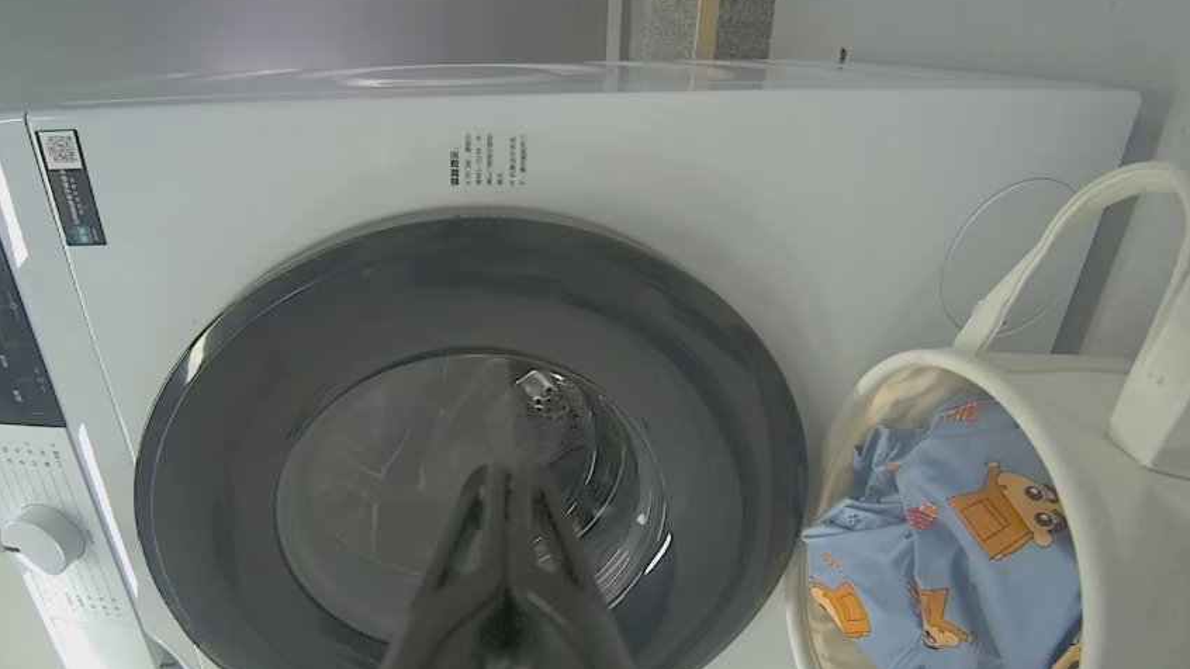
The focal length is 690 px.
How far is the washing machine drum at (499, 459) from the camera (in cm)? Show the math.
True span ≈ 44.9 cm
Endpoints: (137, 503), (799, 424)
Span in the image = √((799 - 137)² + (503 - 424)²) = 667 px
Depth = focal length × true span / span in the image = 690 × 44.9 / 667 = 46.4 cm
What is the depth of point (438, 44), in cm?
129.2
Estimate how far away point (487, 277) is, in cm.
40.8
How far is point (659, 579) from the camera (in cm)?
55.6
